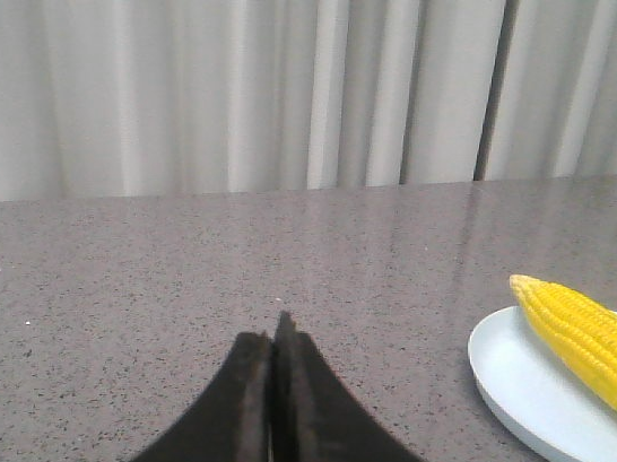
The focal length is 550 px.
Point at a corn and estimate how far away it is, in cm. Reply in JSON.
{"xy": [585, 340], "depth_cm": 36.2}
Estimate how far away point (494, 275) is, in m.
0.530
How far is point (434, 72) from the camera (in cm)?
73.6
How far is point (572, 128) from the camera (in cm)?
80.1
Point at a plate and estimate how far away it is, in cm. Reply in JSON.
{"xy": [522, 389], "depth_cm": 37.4}
